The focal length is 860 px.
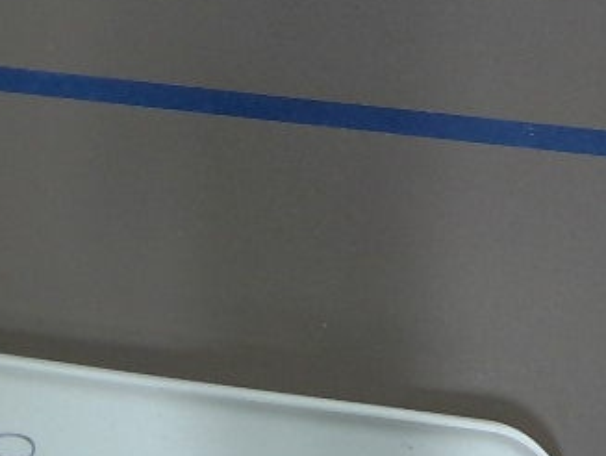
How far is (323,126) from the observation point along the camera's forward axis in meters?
0.341

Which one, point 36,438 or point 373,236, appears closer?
point 373,236

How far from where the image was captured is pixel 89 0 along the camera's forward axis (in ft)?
1.159

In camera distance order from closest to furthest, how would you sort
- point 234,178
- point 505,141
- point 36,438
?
point 505,141 → point 234,178 → point 36,438

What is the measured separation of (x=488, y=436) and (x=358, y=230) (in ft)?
0.319

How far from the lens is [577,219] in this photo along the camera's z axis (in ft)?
1.068

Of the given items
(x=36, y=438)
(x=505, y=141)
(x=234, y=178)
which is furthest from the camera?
(x=36, y=438)

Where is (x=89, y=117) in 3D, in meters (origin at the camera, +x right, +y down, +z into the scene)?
(-0.085, -0.045, 0.359)

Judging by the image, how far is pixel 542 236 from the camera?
12.95 inches

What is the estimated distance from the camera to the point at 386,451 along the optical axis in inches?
13.64

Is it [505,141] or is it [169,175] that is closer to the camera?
[505,141]

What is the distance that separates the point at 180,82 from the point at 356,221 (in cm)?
9.0

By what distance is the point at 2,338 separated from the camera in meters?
0.376

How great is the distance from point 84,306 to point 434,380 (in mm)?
147

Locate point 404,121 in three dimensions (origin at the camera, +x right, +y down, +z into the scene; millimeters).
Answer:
(40, -42, 334)

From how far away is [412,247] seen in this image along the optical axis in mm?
339

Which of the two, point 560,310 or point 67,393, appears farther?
point 67,393

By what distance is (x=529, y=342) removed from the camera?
1.096 feet

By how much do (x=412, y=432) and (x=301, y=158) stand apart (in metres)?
0.119

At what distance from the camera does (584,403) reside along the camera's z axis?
0.332 m

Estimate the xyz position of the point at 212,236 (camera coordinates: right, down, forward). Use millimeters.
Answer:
(-36, 3, 354)

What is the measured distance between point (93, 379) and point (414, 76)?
0.589 ft

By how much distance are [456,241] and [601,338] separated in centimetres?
6.9
